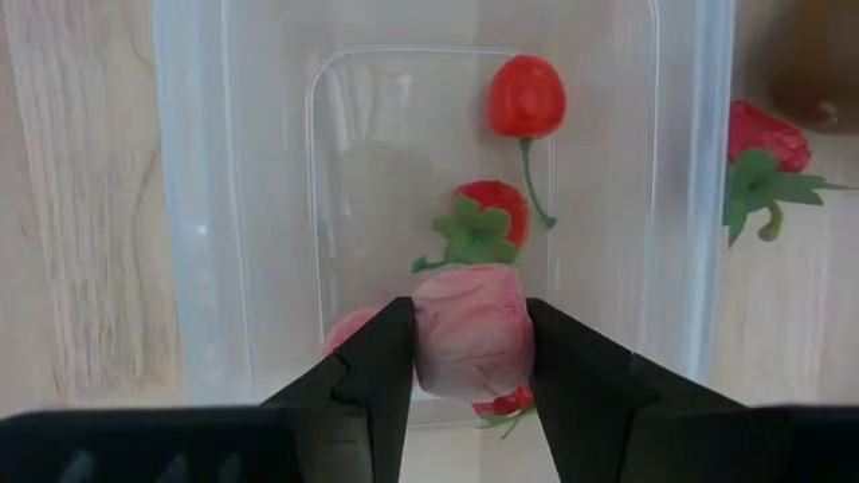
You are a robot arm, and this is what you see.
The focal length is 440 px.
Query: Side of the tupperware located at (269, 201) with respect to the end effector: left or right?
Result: left
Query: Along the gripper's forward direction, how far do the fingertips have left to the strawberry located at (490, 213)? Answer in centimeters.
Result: 3.6 centimeters
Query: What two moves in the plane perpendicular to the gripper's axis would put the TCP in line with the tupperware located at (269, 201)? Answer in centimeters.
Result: left by 6.3 centimeters / up by 2.1 centimeters
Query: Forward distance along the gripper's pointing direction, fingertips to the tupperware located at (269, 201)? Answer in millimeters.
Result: 40 millimeters
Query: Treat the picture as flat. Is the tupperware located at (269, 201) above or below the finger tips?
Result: above
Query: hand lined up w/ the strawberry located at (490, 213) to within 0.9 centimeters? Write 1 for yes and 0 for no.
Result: 0
